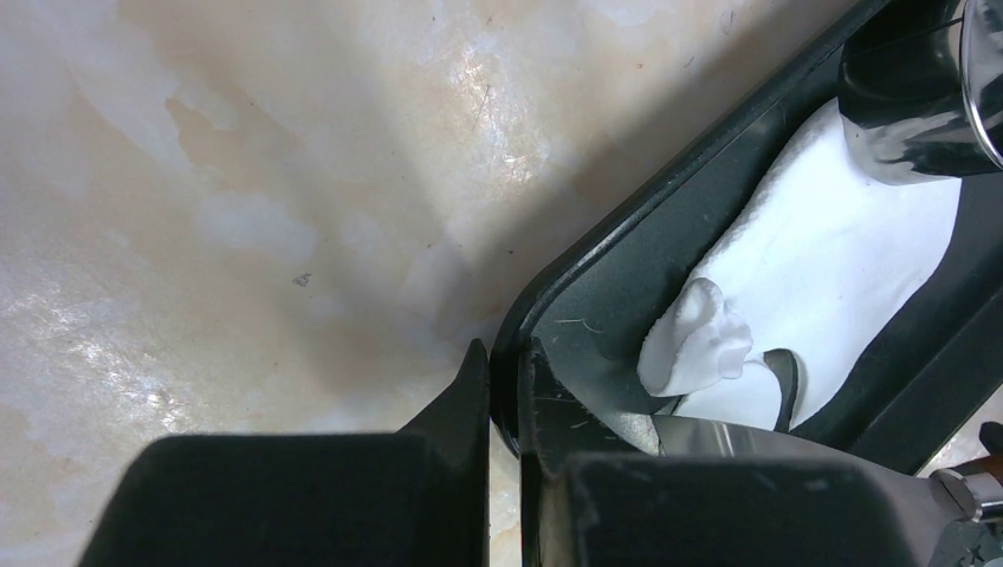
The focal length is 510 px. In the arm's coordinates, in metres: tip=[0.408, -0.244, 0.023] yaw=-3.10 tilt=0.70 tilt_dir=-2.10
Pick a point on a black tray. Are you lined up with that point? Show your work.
Black tray: pixel (927, 371)
Spot straight below the gripper: (510, 349)
Gap right in the picture ~ 0.260 m
Gap up in the picture ~ -0.068 m
Picture right, in the arm's axes = (cos(yaw), sin(yaw)) = (cos(-3.10), sin(-3.10)) = (-0.999, -0.042)
Picture up, in the arm's axes = (-sin(yaw), cos(yaw)) = (0.042, -0.999)
Move = gap right * picture right + gap up * picture up = 0.260 * (-0.999, -0.042) + (-0.068) * (0.042, -0.999) = (-0.263, 0.057) m
Goal = tip + move = (0.408, -0.244) + (-0.263, 0.057) = (0.145, -0.187) m
Distance to move = sqrt((-0.263)**2 + 0.057**2) = 0.269 m
Lined up (within 0.02 m)? 0.269 >= 0.02, so no
